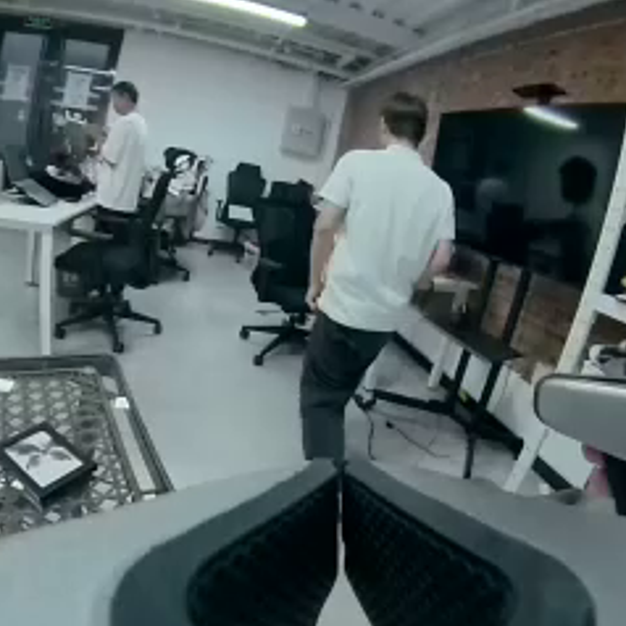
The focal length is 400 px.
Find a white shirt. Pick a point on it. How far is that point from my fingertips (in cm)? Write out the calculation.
Where the fingertips would meet: at (361, 450), depth ≈ 11.0 cm
White shirt: at (401, 211), depth ≈ 128.8 cm
Ahead = object depth - fingertip depth = 128.8 - 11.0 = 117.8 cm
Right of the fingertips ≈ 21.2 cm
Down from the fingertips ≈ -23.9 cm
Straight-line distance = sqrt(ahead^2 + right^2 + down^2) = sqrt(117.8^2 + 21.2^2 + (-23.9)^2) = 122.1 cm
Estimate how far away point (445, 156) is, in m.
2.11
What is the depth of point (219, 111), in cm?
483.0
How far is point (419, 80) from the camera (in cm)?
354.4
